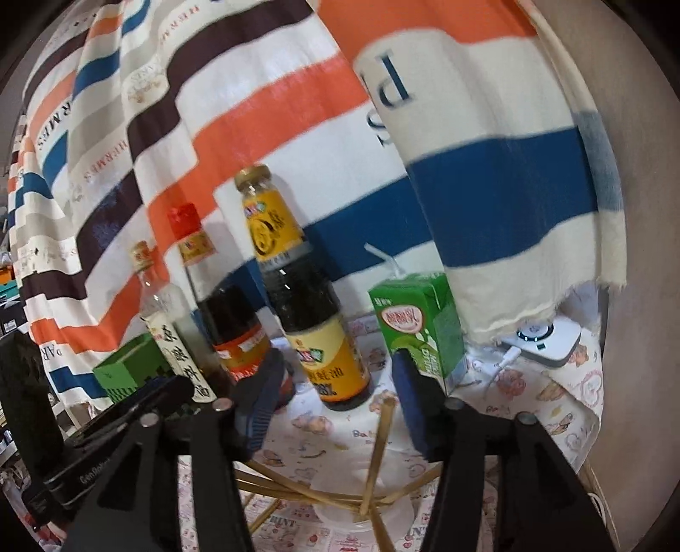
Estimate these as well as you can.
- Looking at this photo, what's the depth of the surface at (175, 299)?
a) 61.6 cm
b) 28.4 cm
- b
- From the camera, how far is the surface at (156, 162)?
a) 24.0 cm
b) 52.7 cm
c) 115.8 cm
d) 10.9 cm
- a
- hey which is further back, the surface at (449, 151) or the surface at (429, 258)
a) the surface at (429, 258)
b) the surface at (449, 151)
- a
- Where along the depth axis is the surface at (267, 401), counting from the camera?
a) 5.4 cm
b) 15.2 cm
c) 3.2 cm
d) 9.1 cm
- d
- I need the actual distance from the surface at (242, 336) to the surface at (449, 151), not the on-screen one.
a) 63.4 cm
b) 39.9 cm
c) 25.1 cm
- c
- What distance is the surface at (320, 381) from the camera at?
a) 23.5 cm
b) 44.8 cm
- a
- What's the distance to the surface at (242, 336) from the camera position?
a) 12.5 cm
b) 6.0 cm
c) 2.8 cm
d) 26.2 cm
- d
